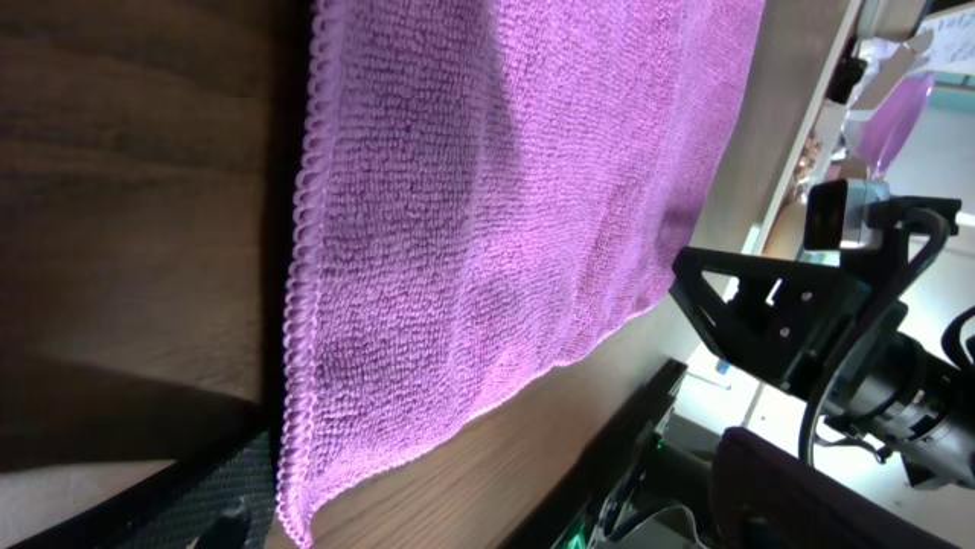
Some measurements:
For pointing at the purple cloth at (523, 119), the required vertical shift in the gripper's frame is up.
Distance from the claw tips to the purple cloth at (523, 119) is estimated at 7.7 cm.
